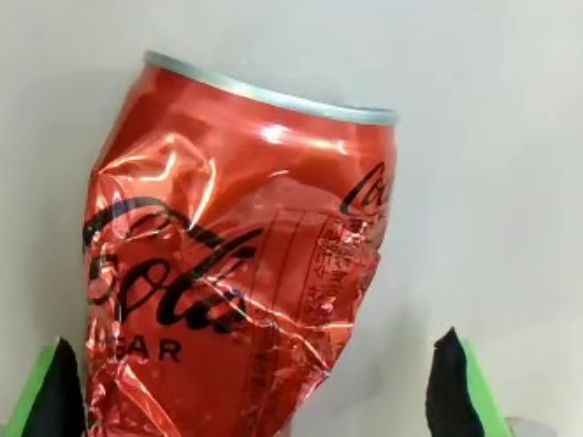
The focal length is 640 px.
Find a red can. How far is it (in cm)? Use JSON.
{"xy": [232, 286], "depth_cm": 10.5}
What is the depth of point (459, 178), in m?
0.150
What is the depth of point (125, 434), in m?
0.113
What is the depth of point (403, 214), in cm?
15.1
